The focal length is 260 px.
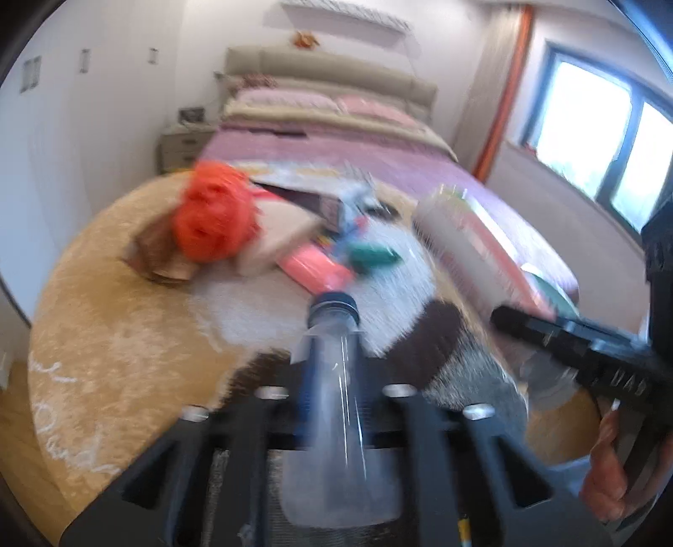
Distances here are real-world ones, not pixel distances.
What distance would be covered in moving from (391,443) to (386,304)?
0.18m

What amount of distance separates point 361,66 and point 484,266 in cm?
226.4

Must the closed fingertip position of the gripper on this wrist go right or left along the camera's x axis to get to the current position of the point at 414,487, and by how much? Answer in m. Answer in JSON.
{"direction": "right", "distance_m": 0.018}

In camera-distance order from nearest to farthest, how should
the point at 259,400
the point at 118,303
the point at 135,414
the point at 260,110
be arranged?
the point at 259,400
the point at 135,414
the point at 118,303
the point at 260,110

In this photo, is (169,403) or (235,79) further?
(235,79)

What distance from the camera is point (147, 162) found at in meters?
1.37

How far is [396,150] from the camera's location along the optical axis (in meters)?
1.51

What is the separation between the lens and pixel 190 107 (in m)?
1.58

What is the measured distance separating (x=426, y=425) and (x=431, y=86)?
267.8 cm

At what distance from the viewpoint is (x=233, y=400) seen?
0.488 ft

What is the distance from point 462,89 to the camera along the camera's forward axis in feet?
6.28

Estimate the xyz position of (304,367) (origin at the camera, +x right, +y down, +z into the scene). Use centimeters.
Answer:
(-1.3, 3.5, 9.9)

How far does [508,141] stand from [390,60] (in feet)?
4.21

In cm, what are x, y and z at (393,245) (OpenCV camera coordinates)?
(7.0, -4.1, 31.5)

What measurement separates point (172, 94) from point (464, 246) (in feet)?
8.17

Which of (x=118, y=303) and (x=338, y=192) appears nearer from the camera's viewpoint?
(x=118, y=303)

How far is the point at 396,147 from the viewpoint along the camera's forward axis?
1544mm

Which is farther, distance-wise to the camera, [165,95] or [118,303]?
[165,95]

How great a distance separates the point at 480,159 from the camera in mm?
1981

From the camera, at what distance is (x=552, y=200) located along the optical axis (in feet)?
4.61

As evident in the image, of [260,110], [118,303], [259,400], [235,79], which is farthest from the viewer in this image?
[235,79]

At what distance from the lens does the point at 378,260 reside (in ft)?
0.81

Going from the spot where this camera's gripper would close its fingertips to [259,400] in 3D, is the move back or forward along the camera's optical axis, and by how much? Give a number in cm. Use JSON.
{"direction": "back", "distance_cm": 5.3}

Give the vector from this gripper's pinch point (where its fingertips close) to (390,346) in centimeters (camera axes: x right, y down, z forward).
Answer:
(4.6, 2.3, 8.5)

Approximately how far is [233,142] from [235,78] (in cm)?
91.3

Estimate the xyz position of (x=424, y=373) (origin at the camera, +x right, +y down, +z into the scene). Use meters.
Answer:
(0.074, 0.080, 0.202)

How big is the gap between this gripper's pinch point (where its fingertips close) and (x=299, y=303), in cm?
10.3
